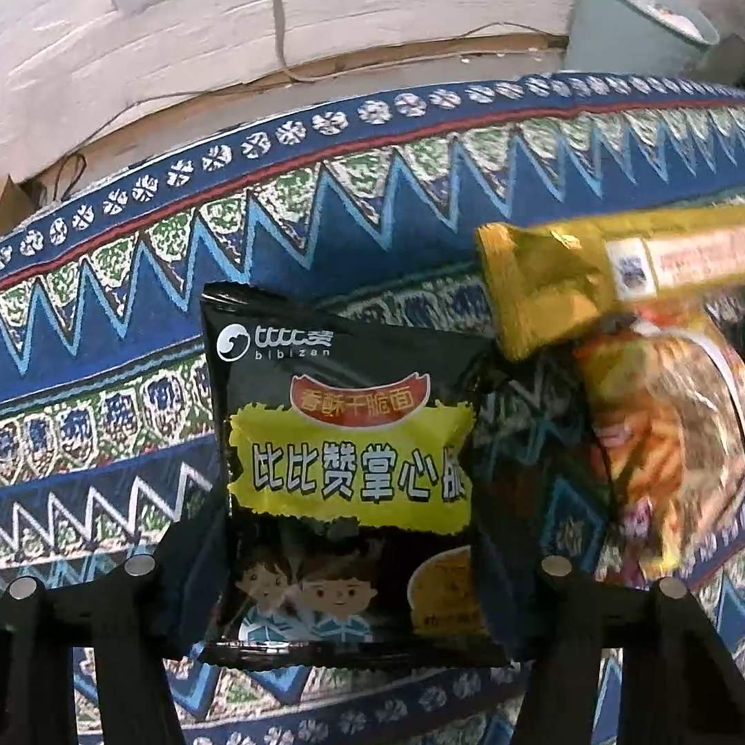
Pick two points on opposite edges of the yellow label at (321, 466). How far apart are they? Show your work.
True size ≈ 5.1 cm
Edges: (241, 465), (461, 468)
Size in pixels = √((461 − 241)² + (468 − 465)²) = 220 px
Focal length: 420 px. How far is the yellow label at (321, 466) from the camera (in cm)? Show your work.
Depth = focal length × true size ÷ size in pixels = 420 × 5.1 ÷ 220 = 9.7 cm
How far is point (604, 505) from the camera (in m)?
0.13
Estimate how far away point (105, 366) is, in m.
0.13
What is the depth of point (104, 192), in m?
0.13
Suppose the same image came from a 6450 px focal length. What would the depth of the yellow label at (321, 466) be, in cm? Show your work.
Depth = focal length × true size ÷ size in pixels = 6450 × 5.1 ÷ 220 = 149.5 cm
